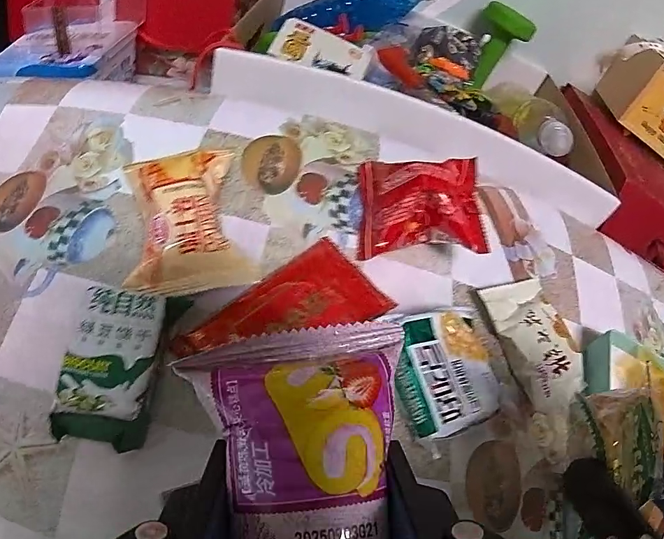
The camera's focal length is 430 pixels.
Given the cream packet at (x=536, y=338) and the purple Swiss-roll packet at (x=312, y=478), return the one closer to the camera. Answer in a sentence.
Looking at the cream packet at (x=536, y=338) and the purple Swiss-roll packet at (x=312, y=478), what sits nearer the lens is the purple Swiss-roll packet.
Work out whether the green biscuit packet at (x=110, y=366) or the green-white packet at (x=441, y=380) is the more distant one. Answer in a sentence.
In terms of distance to the camera, between the green biscuit packet at (x=110, y=366) and the green-white packet at (x=441, y=380) the larger belongs to the green-white packet.
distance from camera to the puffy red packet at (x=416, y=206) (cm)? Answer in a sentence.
The camera is separated from the puffy red packet at (x=416, y=206) by 25.0 centimeters.
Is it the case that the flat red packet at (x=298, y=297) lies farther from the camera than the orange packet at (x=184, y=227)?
yep
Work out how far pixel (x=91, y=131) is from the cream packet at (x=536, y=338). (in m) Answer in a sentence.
distance from pixel (x=91, y=131) to the cream packet at (x=536, y=338) is roughly 0.331 meters
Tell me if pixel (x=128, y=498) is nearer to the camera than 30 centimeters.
yep
